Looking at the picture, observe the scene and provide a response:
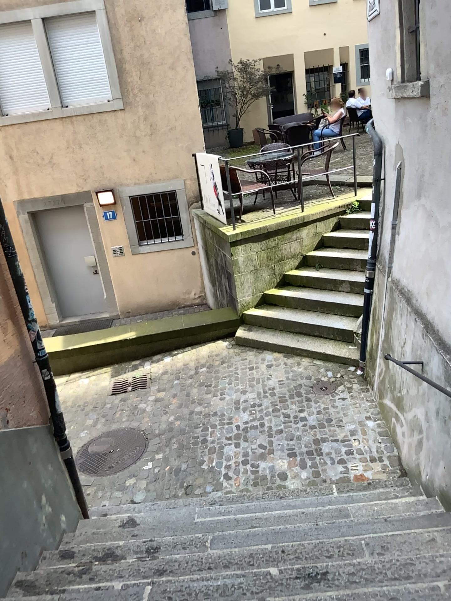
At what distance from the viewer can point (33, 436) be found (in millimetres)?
3178

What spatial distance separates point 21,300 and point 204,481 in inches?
85.1

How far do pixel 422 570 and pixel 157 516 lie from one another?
6.48 feet

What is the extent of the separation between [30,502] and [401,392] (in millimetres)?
2830

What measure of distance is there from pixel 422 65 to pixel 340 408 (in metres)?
3.13

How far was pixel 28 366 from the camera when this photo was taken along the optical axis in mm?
3250

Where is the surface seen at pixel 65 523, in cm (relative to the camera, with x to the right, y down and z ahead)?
(-112, 162, 354)

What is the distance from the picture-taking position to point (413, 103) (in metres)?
3.67

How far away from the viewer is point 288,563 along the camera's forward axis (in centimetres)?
248

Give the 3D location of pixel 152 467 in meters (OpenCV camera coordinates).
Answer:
(-0.66, 1.60, 4.62)

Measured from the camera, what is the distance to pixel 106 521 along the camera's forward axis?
3.66 m

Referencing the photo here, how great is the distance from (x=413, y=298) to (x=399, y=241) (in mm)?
578

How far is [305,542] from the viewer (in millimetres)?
2756

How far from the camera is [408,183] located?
4000 mm

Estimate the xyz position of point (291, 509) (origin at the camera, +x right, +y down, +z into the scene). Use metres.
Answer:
(0.46, 1.47, 3.43)

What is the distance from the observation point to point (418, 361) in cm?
371

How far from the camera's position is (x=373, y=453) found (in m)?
4.30
